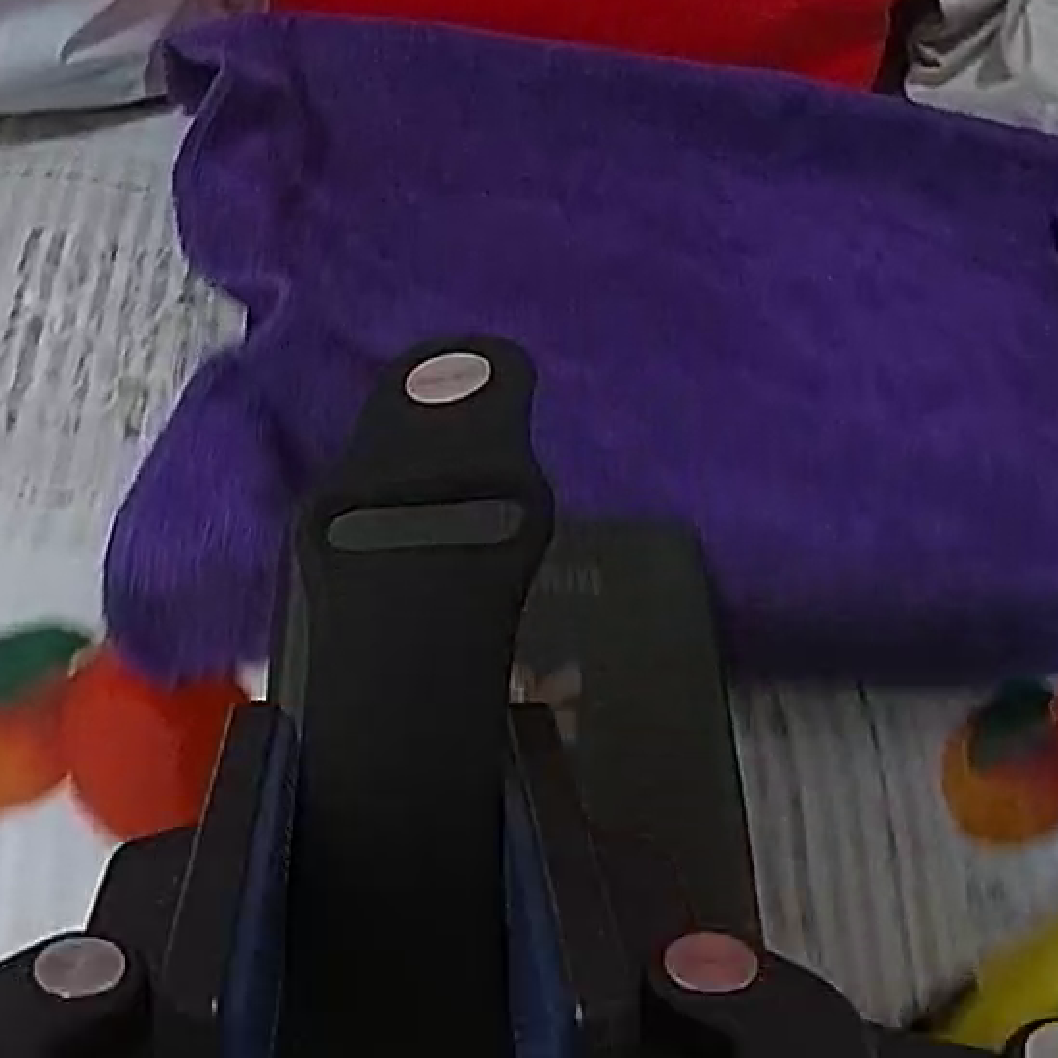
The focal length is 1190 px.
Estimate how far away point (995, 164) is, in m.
0.396
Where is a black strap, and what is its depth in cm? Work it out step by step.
Location: (417, 644)
Endpoints: (283, 719), (507, 732)
Size in the image = sqrt((507 - 283)^2 + (732 - 719)^2) = 224 px
Physical size ≈ 2.1 cm
Depth = focal length * physical size / size in the image = 1190 * 2.1 / 224 = 11.2 cm
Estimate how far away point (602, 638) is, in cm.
19.7
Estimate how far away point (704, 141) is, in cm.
38.4
